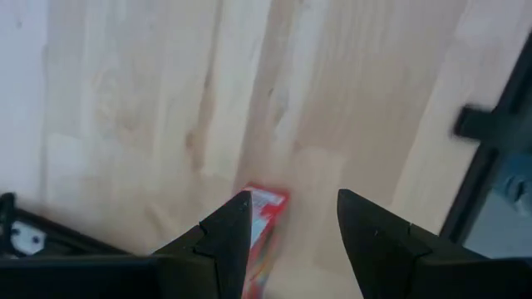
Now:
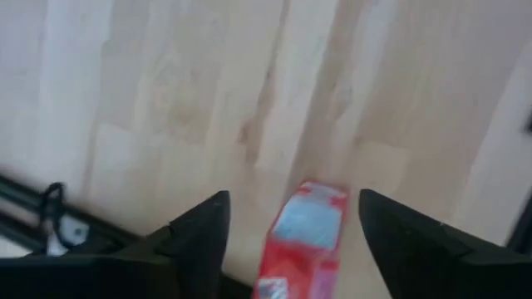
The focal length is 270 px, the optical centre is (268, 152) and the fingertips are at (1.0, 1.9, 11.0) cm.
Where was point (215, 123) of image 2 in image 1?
[160, 130]
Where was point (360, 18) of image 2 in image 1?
[293, 20]
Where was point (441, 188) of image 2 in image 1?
[376, 190]
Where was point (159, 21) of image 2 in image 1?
[96, 25]
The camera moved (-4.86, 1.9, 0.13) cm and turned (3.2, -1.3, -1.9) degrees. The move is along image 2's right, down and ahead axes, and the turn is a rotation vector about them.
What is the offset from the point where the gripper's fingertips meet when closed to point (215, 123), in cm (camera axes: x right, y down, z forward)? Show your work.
In image 1: (160, 130)
Lens distortion: small
Without the rotation = (160, 130) rotated by (-3.2, 1.3, 1.9) degrees = (168, 142)
Disparity in x = 168 - 215 = -47 px
Pixels from centre = 168 - 268 = -100 px
Depth = (focal length * move right - pixels from centre * move ahead) / disparity = (270 * (-4.86) - (-100) * 0.13) / (-47) = (-1312.2 - (-13)) / (-47) = -1299.2 / (-47) = 27.6 cm
Right of the camera = (x - centre x) * depth / focal length = (215 - 268) * 27.6 / 270 = -5.4 cm
Down from the camera = (y - centre y) * depth / focal length = (123 - 152) * 27.6 / 270 = -3.0 cm
From the fingertips = (right, down, depth) - fingertips = (-5.4, -3.0, 27.6) - (1.0, 1.9, 11.0) = (-6.4, -4.9, 16.6) cm
If I closed now, would that point be between the fingertips? no
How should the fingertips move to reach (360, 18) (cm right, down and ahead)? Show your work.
In image 1: (293, 20)
Lens distortion: small
Without the rotation = (293, 20) rotated by (-3.2, 1.3, 1.9) degrees = (303, 39)
Disparity in x = 303 - 360 = -57 px
Pixels from centre = 303 - 268 = 35 px
Depth = (focal length * move right - pixels from centre * move ahead) / disparity = (270 * (-4.86) - 35 * 0.13) / (-57) = (-1312.2 - 4.55) / (-57) = -1316.75 / (-57) = 23.1 cm
Right of the camera = (x - centre x) * depth / focal length = (360 - 268) * 23.1 / 270 = 7.9 cm
Down from the camera = (y - centre y) * depth / focal length = (18 - 152) * 23.1 / 270 = -11.5 cm
From the fingertips = (right, down, depth) - fingertips = (7.9, -11.5, 23.1) - (1.0, 1.9, 11.0) = (6.9, -13.4, 12.1) cm
If I closed now, would that point be between the fingertips? no
